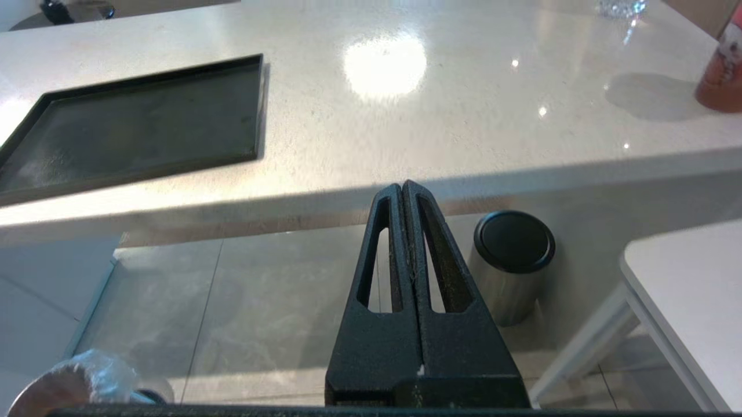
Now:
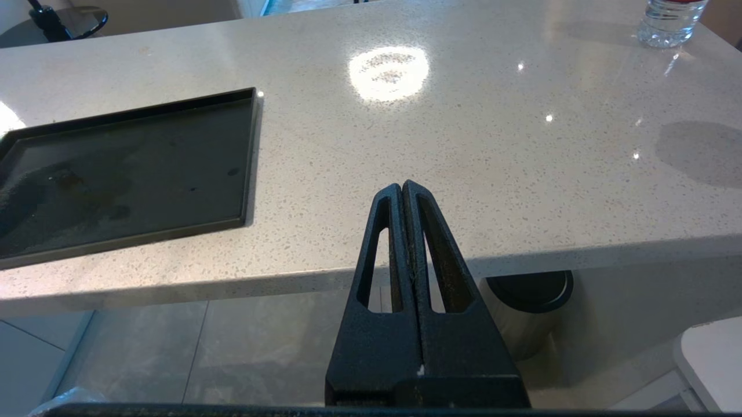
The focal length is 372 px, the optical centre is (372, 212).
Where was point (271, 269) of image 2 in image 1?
[280, 188]
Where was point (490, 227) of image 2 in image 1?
[463, 154]
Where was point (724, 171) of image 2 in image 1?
[660, 108]
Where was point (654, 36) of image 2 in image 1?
[614, 7]
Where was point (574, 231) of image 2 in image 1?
[533, 155]
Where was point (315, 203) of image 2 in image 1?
[316, 141]
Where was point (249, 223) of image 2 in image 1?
[261, 157]
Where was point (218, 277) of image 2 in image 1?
[235, 196]
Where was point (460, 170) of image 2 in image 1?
[440, 114]
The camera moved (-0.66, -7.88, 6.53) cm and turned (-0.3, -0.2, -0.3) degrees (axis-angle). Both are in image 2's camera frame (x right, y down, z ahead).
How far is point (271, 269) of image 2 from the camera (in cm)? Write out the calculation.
Match in image 1: (280, 188)
Lens distortion: small
Corrected for the turn = (280, 188) rotated by (0.3, 0.2, 0.3) degrees = (281, 186)
Parallax in y = 186 - 269 = -83 px
Pixels from centre = 186 - 212 = -26 px
Depth = (focal length × move down - pixels from centre × move ahead) / parallax = (372 × (-7.88) - (-26) × 6.53) / (-83) = (-2931.36 - (-169.78)) / (-83) = -2761.58 / (-83) = 33.3 cm
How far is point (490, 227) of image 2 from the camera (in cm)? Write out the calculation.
Match in image 1: (463, 154)
Lens distortion: small
Corrected for the turn = (463, 154) rotated by (0.3, 0.2, 0.3) degrees = (465, 152)
Parallax in y = 152 - 227 = -75 px
Pixels from centre = 152 - 212 = -60 px
Depth = (focal length × move down - pixels from centre × move ahead) / parallax = (372 × (-7.88) - (-60) × 6.53) / (-75) = (-2931.36 - (-391.8)) / (-75) = -2539.56 / (-75) = 33.9 cm
